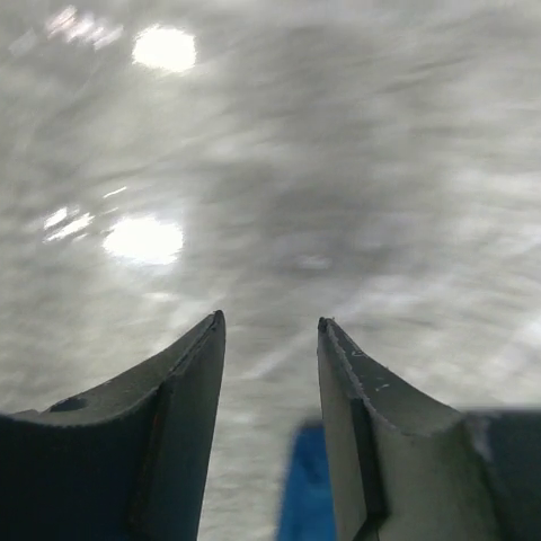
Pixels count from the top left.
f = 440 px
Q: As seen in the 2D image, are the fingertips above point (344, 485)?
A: Yes.
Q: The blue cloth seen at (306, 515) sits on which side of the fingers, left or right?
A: The answer is right.
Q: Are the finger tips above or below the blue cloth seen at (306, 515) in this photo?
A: The finger tips appear above the blue cloth seen at (306, 515) in the photo.
